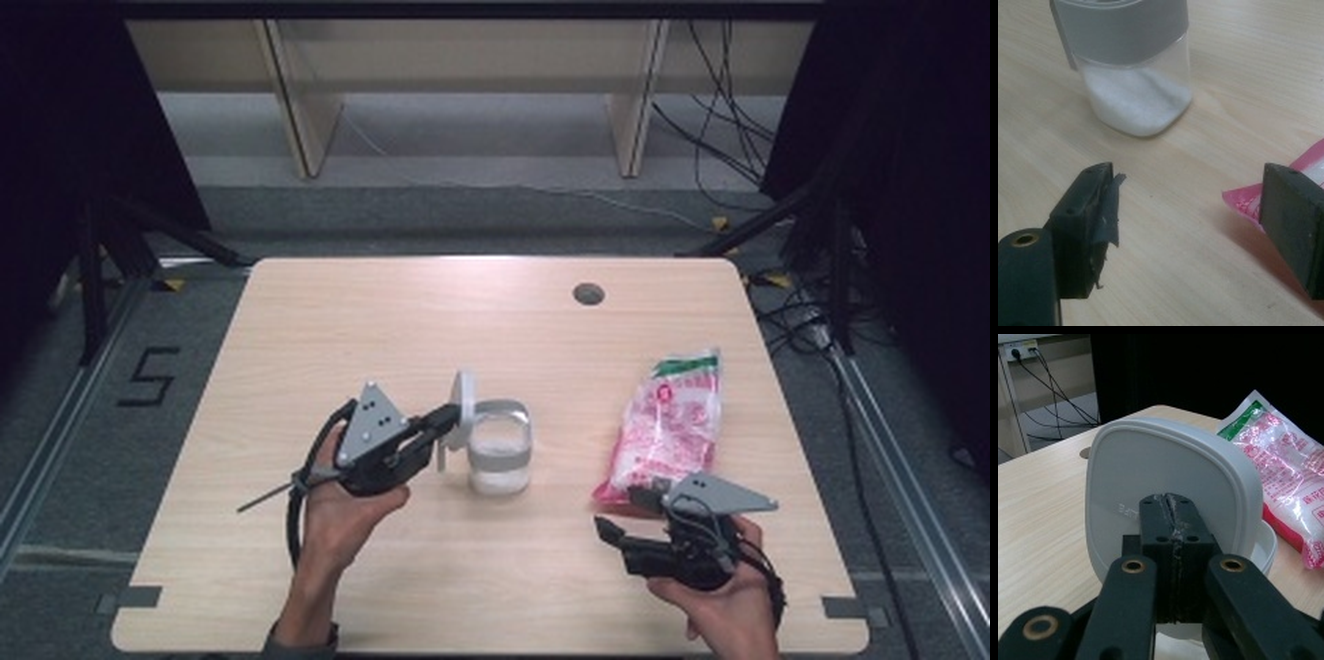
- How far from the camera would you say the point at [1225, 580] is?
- 0.068 metres
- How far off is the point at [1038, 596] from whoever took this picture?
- 0.254 metres
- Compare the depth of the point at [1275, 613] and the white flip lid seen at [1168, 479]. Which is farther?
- The white flip lid seen at [1168, 479]
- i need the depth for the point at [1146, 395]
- 1.289 metres
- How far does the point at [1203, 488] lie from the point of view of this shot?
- 0.106 metres
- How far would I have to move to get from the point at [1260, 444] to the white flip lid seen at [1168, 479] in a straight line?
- 0.271 metres
